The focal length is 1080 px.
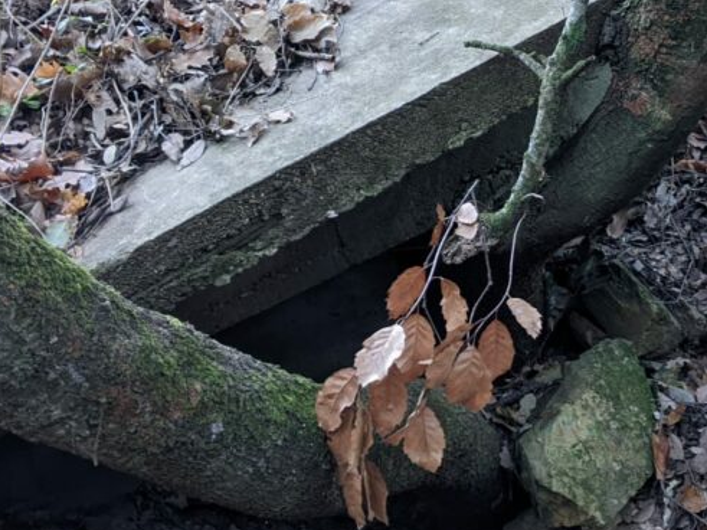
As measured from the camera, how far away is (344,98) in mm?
3237

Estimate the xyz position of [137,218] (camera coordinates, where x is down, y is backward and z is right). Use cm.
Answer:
(-13, -312, -59)

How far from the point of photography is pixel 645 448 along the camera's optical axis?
3293mm

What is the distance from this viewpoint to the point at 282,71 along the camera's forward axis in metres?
3.62

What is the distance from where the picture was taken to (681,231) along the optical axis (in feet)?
12.9

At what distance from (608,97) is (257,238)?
1.19m

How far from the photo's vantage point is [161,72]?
142 inches

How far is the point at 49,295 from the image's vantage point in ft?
8.03

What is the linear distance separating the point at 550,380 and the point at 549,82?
131 centimetres

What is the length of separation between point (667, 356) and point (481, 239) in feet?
4.03

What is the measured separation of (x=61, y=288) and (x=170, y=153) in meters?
0.98

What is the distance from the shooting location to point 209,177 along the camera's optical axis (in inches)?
123

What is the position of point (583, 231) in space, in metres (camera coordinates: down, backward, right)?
(-0.11, -3.54, 0.77)

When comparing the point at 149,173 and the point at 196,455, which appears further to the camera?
the point at 149,173

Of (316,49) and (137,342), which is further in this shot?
(316,49)

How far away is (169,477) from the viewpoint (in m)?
2.78

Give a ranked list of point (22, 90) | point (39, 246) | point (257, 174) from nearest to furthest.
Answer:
point (39, 246)
point (257, 174)
point (22, 90)

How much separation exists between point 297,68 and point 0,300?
1529 mm

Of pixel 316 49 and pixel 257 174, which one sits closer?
pixel 257 174

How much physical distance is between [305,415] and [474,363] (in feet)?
1.92

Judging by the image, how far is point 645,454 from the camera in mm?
3284

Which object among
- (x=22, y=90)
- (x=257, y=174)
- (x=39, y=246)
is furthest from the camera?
(x=22, y=90)

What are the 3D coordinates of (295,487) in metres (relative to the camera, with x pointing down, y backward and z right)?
(0.59, -2.92, -0.15)
